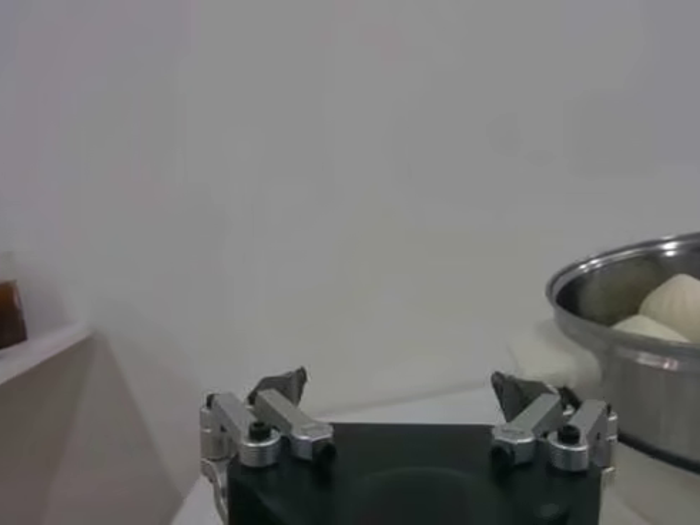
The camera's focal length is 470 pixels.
the point at x=258, y=159 distance from viewpoint = 649 mm
shallower of the point at x=384, y=395 and the point at x=610, y=99 = The point at x=610, y=99
spatial distance the point at x=258, y=159 to the point at x=320, y=156 = 84 mm
line length the point at x=225, y=203 to the point at x=610, y=99 = 538 mm
the point at x=388, y=321 camera range = 684 mm
